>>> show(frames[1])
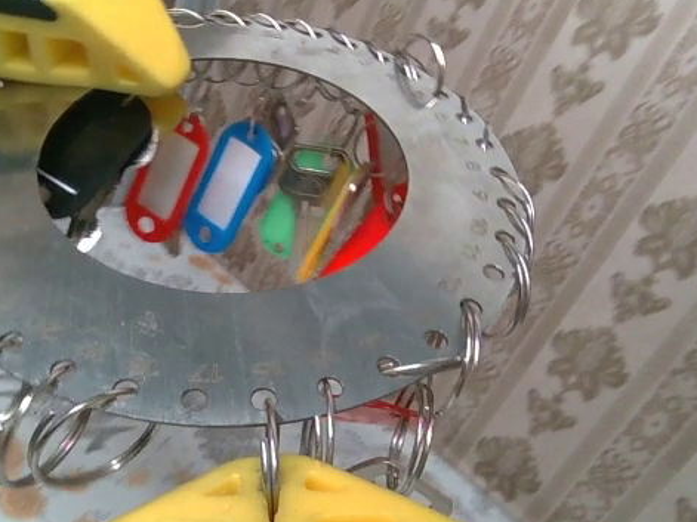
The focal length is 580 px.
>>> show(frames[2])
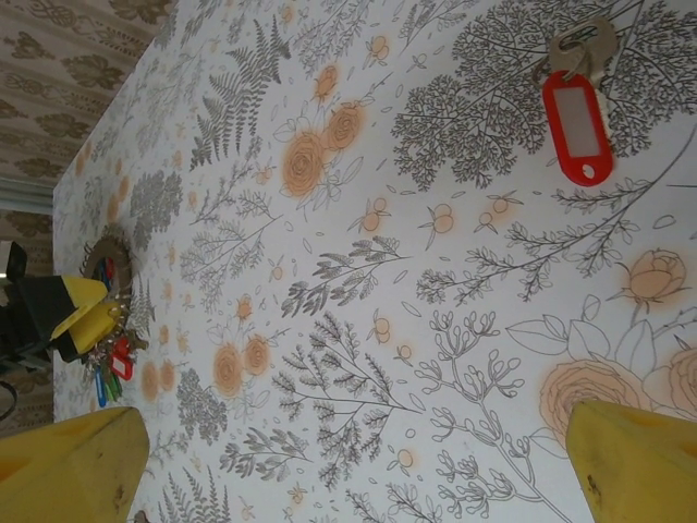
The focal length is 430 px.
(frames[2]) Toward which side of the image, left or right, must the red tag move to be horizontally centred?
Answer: Left
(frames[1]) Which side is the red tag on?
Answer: Left
